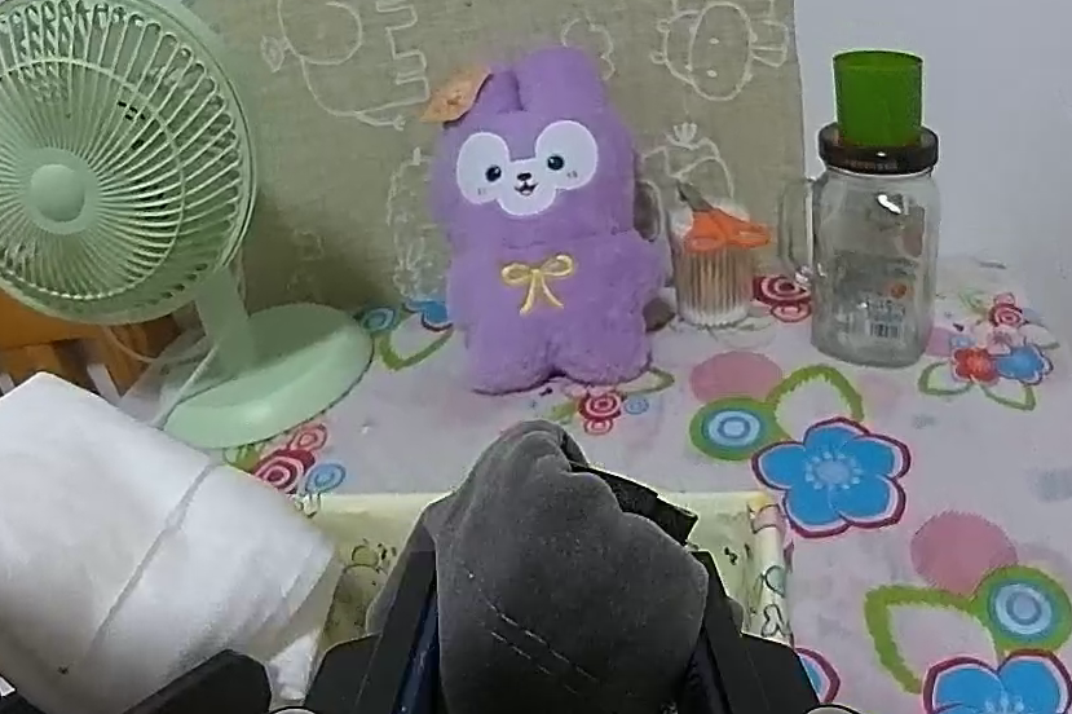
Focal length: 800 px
**Question:** How much is the width of the purple plush toy (cm)?
**Answer:** 11.7 centimeters

**Question:** whats closer to the camera the white cloth near (85, 549) or the dark grey cloth near (574, 600)
**Answer:** the dark grey cloth

**Question:** What is the distance between the camera and the purple plush toy (cm)?
**Answer:** 47.3 centimeters

